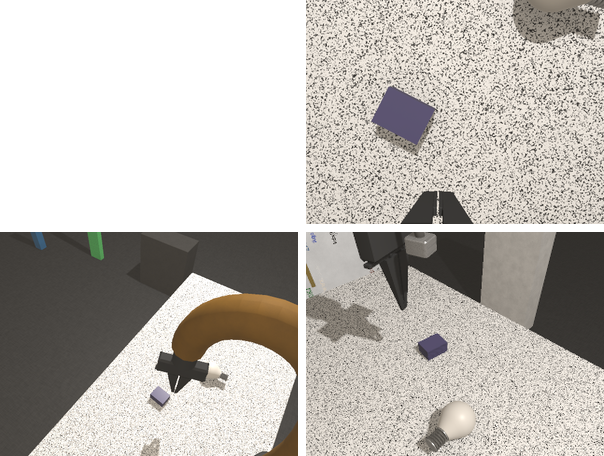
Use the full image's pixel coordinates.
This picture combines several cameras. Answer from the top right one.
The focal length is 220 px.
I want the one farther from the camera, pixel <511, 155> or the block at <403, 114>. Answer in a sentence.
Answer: Comparing pixel <511, 155> with the block at <403, 114>, the object at greater depth is pixel <511, 155>.
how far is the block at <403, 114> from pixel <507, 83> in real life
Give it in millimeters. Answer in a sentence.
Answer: From pixel <507, 83> to the block at <403, 114> it is 115 millimetres.
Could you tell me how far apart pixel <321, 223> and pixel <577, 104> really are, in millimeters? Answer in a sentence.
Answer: The vector from pixel <321, 223> to pixel <577, 104> has a length of 308 millimetres.
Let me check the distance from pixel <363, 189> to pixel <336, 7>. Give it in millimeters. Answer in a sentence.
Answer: A string stretched from pixel <363, 189> to pixel <336, 7> would measure 200 millimetres.
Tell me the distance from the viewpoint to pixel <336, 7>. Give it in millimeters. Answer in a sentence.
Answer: Measured from the camera, pixel <336, 7> is 226 millimetres away.
